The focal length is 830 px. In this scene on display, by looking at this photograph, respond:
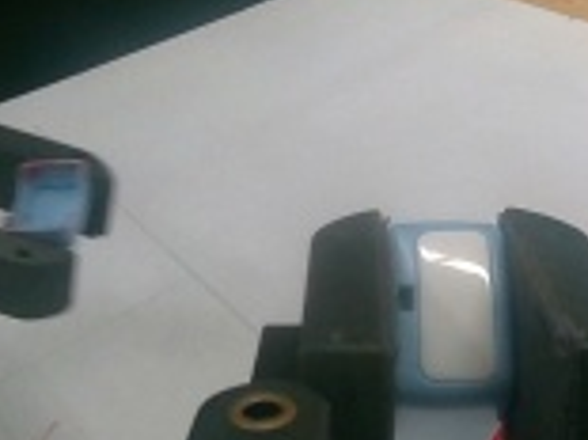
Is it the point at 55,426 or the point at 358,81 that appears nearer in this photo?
the point at 55,426

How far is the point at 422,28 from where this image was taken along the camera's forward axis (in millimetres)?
521

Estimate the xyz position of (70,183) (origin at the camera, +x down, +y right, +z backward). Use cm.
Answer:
(-0.9, -5.7, -21.8)

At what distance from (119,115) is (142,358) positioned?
0.682 feet

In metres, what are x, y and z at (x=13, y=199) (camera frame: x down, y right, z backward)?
(-0.006, -0.076, -0.235)

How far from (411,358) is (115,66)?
49.0cm

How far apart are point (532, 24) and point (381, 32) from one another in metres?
0.095

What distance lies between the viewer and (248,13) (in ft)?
1.920

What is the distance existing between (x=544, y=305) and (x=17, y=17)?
68.9 centimetres

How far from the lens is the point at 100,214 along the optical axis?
0.225 meters

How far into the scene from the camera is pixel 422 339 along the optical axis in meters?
0.089

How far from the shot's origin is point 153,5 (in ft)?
2.546

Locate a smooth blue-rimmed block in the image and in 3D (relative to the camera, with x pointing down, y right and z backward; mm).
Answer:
[453,301], at (9, 18, -90)

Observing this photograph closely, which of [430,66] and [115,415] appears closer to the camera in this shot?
[115,415]

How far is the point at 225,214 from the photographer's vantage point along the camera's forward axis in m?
0.386

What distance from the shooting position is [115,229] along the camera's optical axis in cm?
39.2

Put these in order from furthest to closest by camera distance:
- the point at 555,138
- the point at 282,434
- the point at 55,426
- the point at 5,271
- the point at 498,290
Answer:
the point at 555,138 → the point at 55,426 → the point at 5,271 → the point at 498,290 → the point at 282,434

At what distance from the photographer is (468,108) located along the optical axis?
0.429 m
